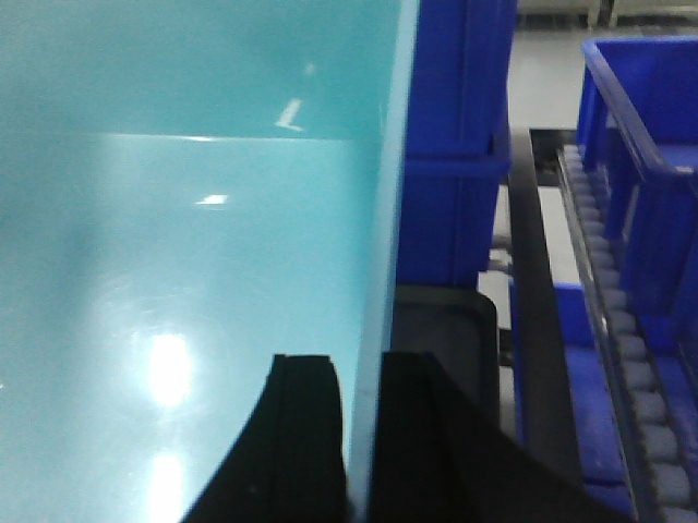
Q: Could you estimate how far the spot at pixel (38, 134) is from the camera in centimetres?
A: 23.5
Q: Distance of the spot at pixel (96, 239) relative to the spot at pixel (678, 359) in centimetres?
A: 48.9
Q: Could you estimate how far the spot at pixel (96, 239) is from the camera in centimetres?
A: 22.5
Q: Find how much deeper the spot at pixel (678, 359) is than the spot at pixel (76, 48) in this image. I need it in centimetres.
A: 26.7
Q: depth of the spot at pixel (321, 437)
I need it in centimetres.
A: 8.5
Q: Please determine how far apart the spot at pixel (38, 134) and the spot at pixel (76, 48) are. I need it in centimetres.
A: 4.2
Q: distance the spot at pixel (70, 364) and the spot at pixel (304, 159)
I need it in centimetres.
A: 12.3
